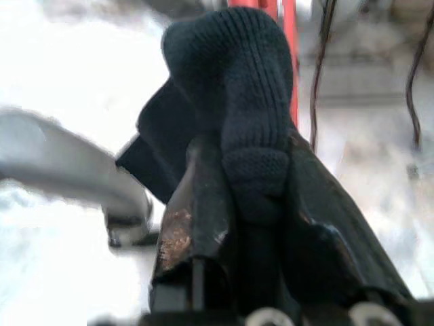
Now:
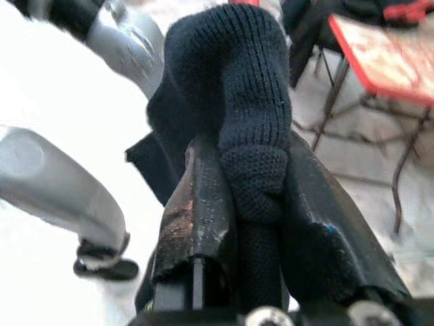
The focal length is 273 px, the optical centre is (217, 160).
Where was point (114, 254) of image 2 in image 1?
[142, 220]
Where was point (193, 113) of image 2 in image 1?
on the gripper
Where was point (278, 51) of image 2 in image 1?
on the gripper
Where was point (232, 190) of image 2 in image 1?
on the gripper
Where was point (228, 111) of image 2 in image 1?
on the gripper
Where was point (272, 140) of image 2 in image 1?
on the gripper
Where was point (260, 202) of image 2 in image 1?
on the gripper
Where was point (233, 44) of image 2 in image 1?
on the gripper
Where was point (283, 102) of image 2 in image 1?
on the gripper
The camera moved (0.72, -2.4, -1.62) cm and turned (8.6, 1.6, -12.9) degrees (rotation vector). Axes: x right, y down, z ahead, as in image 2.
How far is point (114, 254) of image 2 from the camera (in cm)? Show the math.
Same point in image 1: (142, 220)
Lens distortion: small
Without the rotation = (142, 220) rotated by (-8.6, -1.6, 12.9) degrees = (114, 245)
Disparity in y = 245 - 254 = -9 px, too small to triangulate
Depth by eye ≈ 50.7 cm
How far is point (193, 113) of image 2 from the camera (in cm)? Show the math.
Same point in image 1: it moves with the camera, so can't triangulate
Depth by eye ≈ 9.1 cm
